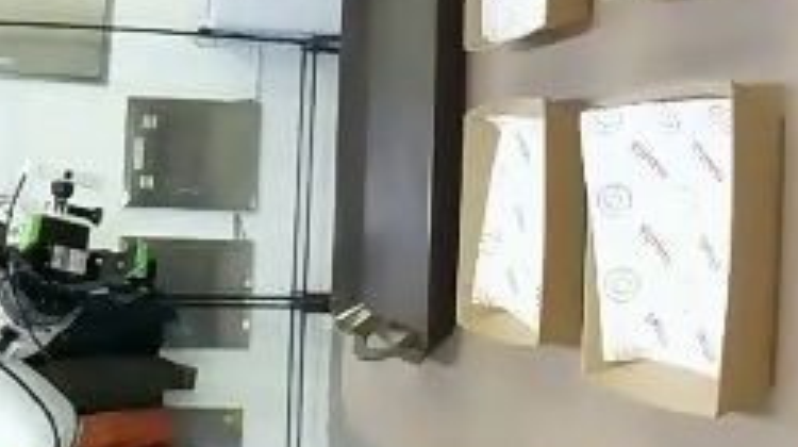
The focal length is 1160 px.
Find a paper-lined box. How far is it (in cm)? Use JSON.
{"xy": [684, 158], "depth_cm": 51.5}
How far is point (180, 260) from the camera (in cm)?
421.5
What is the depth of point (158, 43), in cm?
420.5
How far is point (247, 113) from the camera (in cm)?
429.9
